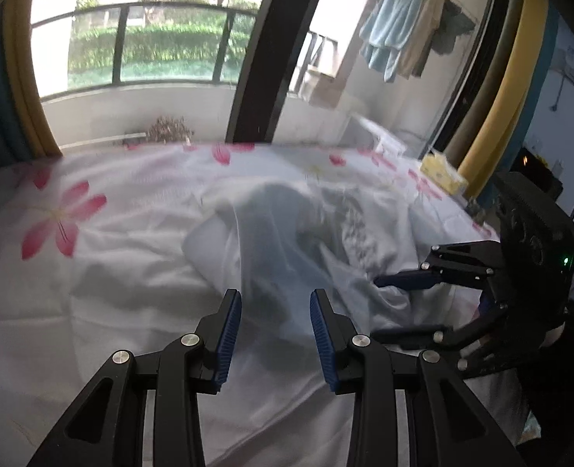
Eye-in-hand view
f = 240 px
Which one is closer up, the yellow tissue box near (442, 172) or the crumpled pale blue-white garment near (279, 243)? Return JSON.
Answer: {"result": "crumpled pale blue-white garment"}
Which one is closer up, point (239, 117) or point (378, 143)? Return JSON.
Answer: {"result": "point (239, 117)"}
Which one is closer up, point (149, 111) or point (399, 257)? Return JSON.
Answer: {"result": "point (399, 257)"}
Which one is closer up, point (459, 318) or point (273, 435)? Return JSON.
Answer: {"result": "point (273, 435)"}
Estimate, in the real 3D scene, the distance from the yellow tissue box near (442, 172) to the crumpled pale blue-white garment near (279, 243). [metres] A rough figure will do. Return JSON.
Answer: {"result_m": 0.52}
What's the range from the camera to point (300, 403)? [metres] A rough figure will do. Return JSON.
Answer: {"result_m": 0.12}
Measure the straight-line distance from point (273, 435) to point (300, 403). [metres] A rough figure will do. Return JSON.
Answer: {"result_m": 0.03}
